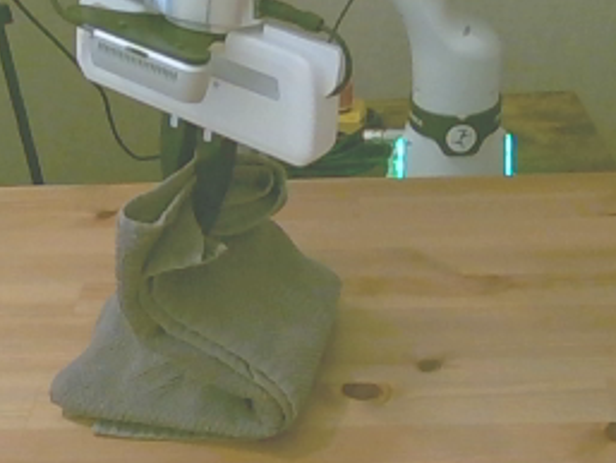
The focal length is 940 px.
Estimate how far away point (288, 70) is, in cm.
58.6
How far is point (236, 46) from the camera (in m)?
0.600
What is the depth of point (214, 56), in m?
0.615
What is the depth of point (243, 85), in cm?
60.9
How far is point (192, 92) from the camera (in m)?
0.633
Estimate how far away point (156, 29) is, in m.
0.632
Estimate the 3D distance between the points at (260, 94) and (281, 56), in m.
0.032
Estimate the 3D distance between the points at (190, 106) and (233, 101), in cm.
3.7
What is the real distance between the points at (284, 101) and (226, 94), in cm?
4.5
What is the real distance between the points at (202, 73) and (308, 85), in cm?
8.1
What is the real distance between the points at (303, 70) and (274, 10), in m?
0.044
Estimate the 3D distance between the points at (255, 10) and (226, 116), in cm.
7.3
